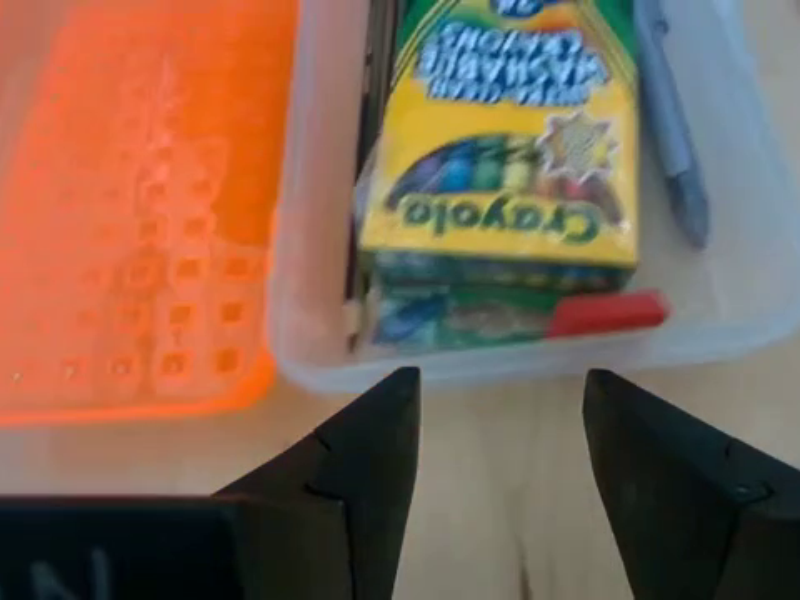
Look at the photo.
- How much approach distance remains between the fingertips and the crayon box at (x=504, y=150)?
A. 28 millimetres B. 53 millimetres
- B. 53 millimetres
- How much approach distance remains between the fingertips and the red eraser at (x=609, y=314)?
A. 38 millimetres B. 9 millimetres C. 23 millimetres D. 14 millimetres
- A. 38 millimetres
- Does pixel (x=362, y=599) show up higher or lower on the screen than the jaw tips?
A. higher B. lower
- B. lower
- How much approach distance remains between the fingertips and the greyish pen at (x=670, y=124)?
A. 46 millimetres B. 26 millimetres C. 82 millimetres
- C. 82 millimetres
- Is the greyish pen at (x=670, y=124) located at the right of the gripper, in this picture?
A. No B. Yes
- B. Yes
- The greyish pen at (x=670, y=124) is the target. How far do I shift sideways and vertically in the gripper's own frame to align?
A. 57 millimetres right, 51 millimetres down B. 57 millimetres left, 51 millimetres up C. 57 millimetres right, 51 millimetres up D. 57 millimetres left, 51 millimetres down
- C. 57 millimetres right, 51 millimetres up
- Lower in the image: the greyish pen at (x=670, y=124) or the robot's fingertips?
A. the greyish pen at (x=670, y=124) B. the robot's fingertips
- B. the robot's fingertips
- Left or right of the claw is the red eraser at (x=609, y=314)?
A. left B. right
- B. right
